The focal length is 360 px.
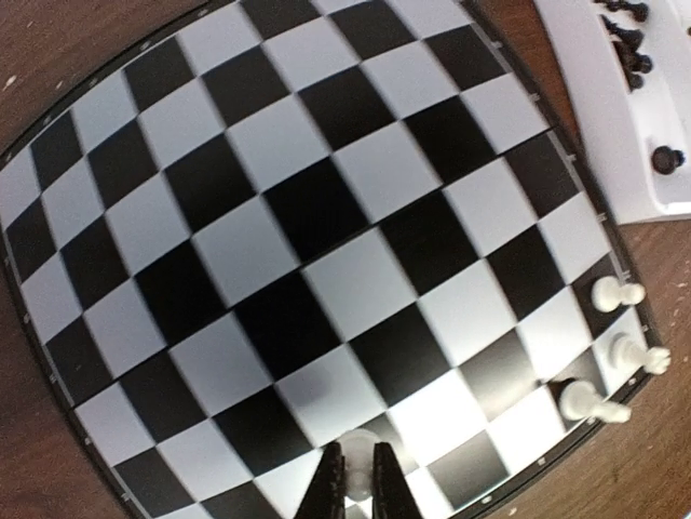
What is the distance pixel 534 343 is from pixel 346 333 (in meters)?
0.080

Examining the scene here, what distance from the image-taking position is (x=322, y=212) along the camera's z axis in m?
0.135

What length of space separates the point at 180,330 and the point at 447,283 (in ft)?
0.346

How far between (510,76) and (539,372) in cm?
13.5

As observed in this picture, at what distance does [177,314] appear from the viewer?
130 millimetres

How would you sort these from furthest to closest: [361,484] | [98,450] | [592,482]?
[592,482]
[98,450]
[361,484]

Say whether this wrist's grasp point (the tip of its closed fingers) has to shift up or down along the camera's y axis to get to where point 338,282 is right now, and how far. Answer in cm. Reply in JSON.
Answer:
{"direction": "up", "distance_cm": 4.8}

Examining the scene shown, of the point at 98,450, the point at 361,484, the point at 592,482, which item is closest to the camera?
the point at 361,484

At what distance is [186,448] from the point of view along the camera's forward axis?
128mm

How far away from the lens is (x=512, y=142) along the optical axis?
141 millimetres

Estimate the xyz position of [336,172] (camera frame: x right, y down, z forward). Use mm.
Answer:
(-7, -37, 135)

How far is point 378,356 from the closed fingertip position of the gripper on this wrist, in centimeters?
4.7

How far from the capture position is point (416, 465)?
0.439ft

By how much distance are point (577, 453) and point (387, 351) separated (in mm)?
132

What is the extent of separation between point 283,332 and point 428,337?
55 mm

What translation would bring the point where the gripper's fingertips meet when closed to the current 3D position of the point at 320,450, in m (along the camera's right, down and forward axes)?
(-0.015, 0.018, 0.038)

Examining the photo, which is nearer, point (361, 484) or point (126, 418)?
point (361, 484)

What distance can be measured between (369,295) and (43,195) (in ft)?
0.525

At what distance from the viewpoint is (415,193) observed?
0.137 meters

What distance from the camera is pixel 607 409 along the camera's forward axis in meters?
0.113

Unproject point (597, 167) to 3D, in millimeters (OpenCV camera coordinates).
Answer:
(123, -52, 152)

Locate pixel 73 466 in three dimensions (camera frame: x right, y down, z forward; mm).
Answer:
(-154, 107, 138)

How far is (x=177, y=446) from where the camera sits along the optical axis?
0.128m

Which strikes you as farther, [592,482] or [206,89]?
[592,482]

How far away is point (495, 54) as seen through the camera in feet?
0.468

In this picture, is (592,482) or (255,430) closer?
(255,430)

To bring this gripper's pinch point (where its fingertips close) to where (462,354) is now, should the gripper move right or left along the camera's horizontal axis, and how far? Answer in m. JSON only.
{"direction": "right", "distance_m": 0.041}
